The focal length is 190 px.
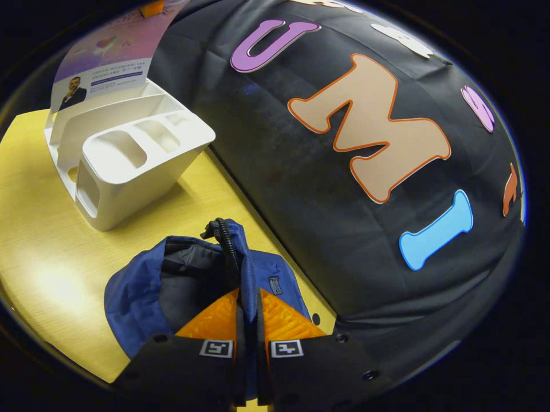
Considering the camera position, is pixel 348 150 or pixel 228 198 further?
pixel 228 198

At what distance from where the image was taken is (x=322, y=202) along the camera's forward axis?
51.4cm

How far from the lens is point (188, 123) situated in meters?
0.327

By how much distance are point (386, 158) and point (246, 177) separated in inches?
17.02

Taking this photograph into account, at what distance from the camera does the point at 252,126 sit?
49.9 centimetres

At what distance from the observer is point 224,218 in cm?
52.2

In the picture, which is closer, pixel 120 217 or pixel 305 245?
pixel 120 217

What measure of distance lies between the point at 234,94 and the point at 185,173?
0.323 meters

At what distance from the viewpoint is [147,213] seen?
328mm

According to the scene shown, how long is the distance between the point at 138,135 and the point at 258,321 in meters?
0.327

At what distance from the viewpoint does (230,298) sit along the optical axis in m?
0.113

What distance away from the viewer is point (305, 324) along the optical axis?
83mm

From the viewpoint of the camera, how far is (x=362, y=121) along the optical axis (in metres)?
0.365

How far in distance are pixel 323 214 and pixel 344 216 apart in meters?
0.060

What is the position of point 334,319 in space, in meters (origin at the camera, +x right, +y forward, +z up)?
(0.281, 0.633, -0.555)

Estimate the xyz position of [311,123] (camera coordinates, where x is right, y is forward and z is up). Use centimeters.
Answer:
(10.1, 42.4, 24.1)

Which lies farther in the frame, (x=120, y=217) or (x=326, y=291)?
(x=326, y=291)

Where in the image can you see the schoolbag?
[137, 292]
